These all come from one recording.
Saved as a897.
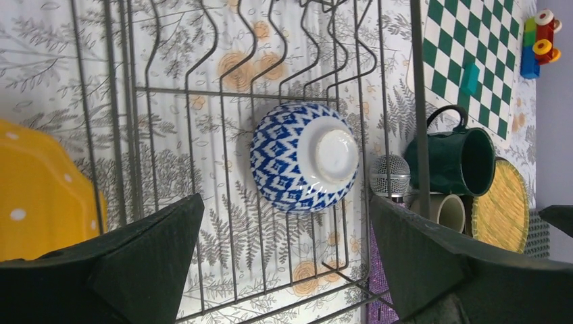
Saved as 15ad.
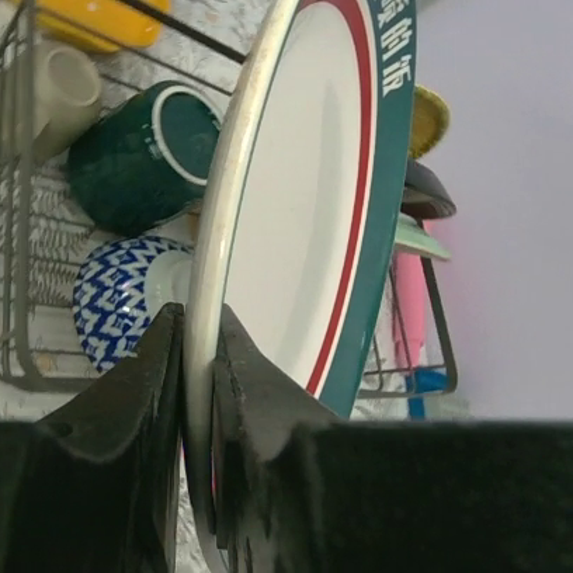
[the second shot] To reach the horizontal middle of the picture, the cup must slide right.
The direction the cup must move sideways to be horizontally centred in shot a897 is left.
